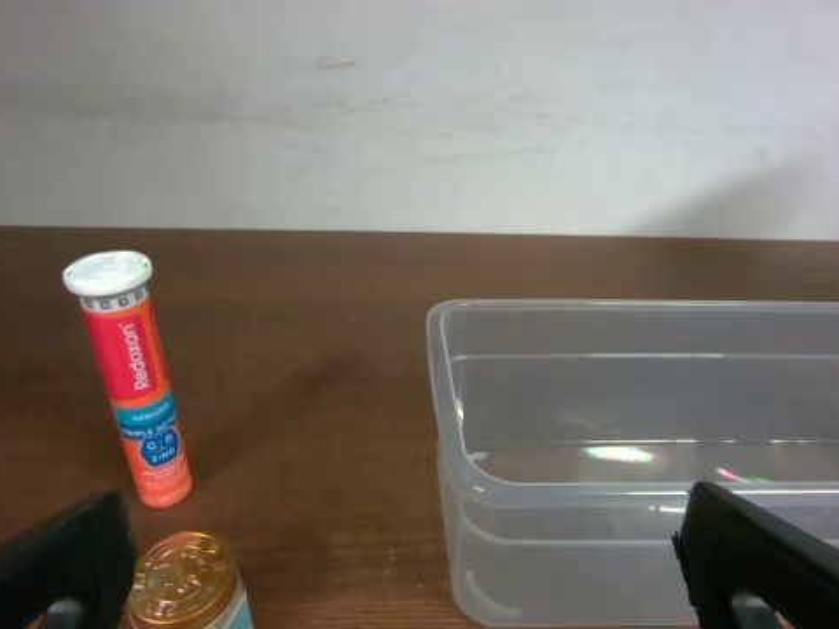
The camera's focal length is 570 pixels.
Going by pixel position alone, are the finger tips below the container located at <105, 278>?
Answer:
yes
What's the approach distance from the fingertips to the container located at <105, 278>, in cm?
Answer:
14.7
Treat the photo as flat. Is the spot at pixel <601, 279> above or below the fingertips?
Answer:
above
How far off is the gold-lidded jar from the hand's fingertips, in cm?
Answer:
15.3
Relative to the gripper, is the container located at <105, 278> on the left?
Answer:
yes
